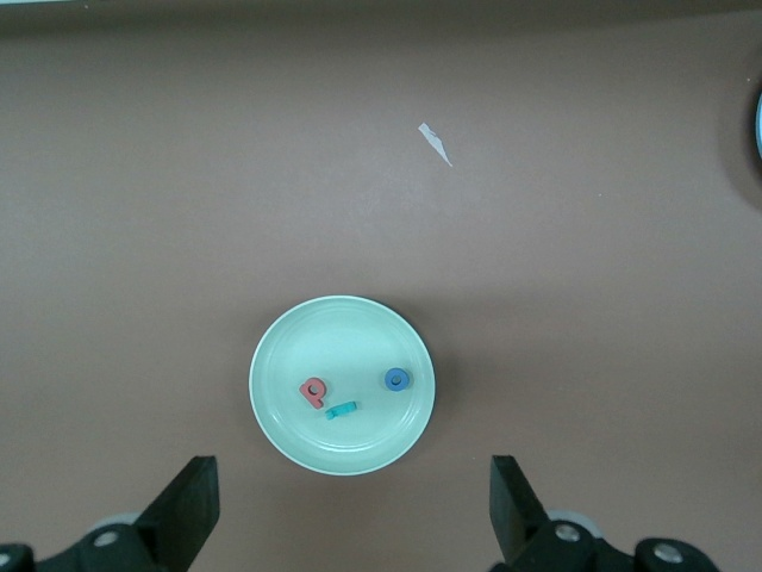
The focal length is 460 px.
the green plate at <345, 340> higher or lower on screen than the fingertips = higher
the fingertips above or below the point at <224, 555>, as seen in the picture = above
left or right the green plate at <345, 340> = left
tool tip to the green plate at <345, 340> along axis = 0.340 m
